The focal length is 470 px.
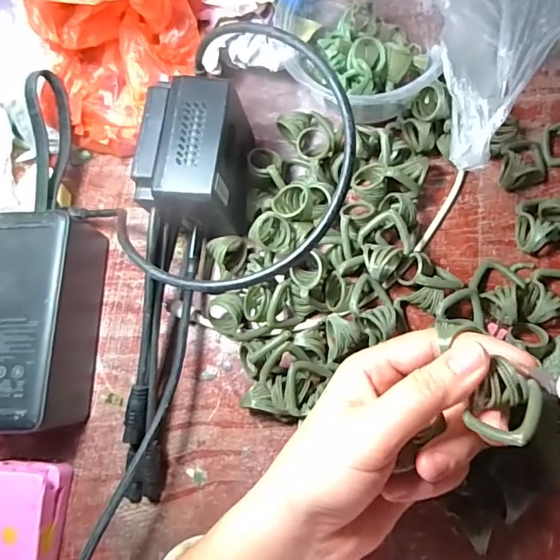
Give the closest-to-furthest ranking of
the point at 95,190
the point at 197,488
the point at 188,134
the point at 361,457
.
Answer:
the point at 361,457 → the point at 188,134 → the point at 197,488 → the point at 95,190

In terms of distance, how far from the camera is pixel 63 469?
1.016 feet

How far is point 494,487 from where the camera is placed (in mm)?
254

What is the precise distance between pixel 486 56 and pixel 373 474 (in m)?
0.21

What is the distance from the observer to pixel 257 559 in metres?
0.22

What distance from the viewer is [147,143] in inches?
10.74

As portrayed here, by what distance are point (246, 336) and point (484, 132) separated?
180mm

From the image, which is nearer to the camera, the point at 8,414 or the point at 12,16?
the point at 8,414

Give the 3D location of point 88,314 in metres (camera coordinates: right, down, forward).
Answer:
(-0.126, 0.022, 0.329)

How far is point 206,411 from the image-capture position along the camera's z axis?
311 mm

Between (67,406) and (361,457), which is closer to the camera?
(361,457)

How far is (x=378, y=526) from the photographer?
22.5 centimetres

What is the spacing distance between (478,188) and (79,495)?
0.32 m

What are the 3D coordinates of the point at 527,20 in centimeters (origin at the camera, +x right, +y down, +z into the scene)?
(12.0, -12.5, 21.4)

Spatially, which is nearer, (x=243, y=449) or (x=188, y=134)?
(x=188, y=134)

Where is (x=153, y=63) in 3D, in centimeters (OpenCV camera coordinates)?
(-8.4, -14.6, 32.2)

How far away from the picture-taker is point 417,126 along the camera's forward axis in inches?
11.76

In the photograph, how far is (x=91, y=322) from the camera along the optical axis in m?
0.33

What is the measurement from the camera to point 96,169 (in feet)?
1.20

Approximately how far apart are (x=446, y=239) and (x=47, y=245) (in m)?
0.25

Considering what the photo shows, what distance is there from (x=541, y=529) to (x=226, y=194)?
263mm

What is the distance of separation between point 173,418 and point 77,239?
0.13 meters

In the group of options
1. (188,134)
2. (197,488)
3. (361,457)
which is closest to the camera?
(361,457)
